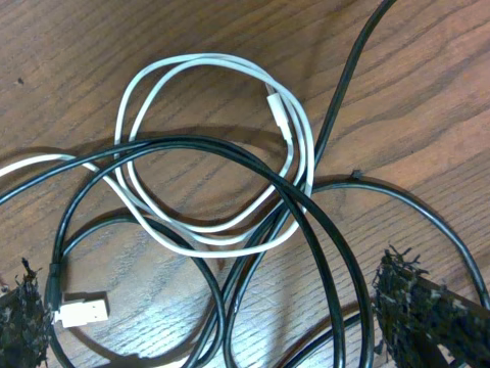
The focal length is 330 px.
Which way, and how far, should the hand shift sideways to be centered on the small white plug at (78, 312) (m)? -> Left 0.071 metres.
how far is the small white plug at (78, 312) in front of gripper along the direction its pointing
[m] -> About 0.072 metres.
